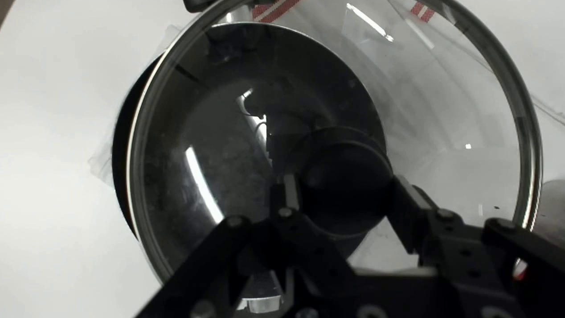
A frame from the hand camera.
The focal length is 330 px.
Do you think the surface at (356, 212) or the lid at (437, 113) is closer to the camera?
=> The surface at (356, 212)
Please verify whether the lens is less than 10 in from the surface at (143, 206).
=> Yes
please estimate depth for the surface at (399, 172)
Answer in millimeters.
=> 399 mm
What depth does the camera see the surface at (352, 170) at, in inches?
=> 6.1 in
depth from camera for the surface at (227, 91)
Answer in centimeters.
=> 20.9 cm
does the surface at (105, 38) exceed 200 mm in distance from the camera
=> Yes
